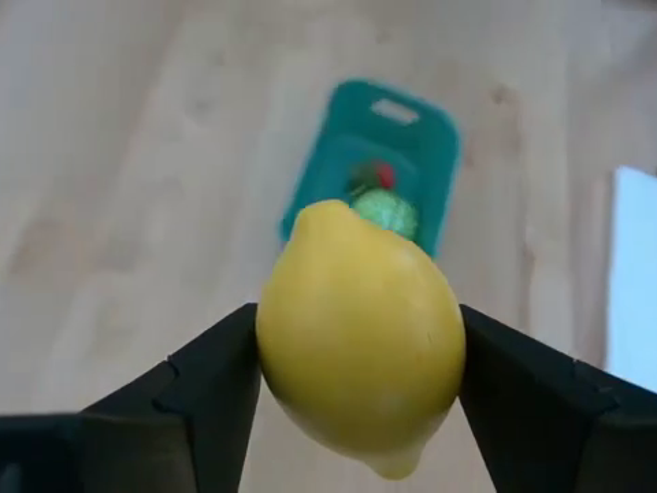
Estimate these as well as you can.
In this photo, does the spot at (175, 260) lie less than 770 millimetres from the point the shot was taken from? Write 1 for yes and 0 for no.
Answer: 1
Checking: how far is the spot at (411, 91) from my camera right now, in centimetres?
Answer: Estimated at 41.1 centimetres.
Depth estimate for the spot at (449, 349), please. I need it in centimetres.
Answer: Around 8.3 centimetres.
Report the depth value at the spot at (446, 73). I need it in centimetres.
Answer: Looks like 42.7 centimetres.
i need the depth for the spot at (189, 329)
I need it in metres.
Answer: 0.302 metres from the camera.
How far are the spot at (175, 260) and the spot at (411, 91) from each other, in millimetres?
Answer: I'd say 259 millimetres.
